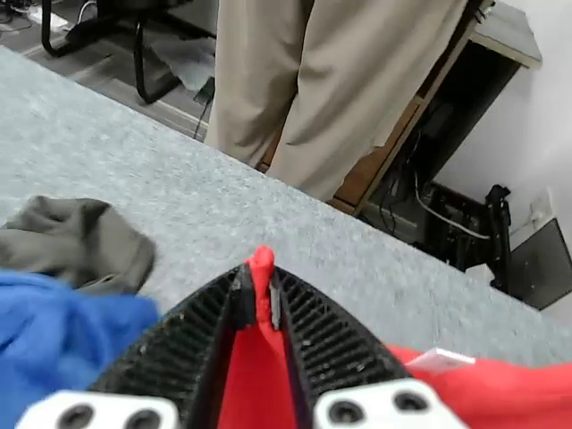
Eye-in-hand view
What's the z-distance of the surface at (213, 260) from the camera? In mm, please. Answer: 363 millimeters
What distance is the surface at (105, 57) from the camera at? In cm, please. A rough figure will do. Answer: 167 centimeters
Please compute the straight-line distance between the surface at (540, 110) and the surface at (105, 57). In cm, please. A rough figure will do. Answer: 158 centimeters
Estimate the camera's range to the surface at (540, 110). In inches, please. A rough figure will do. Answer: 47 inches
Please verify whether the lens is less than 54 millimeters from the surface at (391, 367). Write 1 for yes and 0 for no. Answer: 0
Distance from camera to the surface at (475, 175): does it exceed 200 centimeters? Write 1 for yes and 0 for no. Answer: 0
